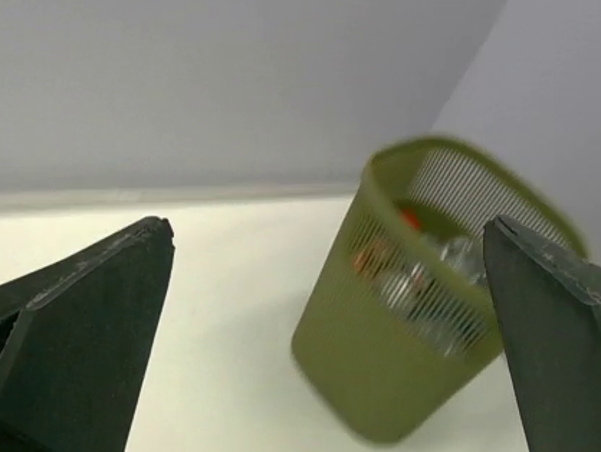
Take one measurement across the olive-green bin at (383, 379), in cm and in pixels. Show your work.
Actual span ≈ 36.1 cm
Edges: (318, 391), (508, 171)
Span in pixels = √((508 - 318)² + (391 - 171)²) = 291 px
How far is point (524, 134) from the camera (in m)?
0.942
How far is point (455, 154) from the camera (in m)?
0.728
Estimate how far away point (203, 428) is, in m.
0.611
